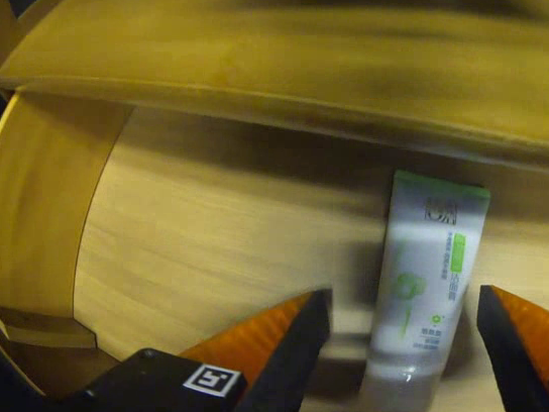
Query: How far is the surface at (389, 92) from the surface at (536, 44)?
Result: ~5.2 centimeters
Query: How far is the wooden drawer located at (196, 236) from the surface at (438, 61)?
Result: ~15.2 centimeters
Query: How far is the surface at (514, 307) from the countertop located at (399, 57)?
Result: ~11.4 centimeters
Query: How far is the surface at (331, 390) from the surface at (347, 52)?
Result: ~16.9 centimeters
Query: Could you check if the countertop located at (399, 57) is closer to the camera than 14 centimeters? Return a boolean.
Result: True
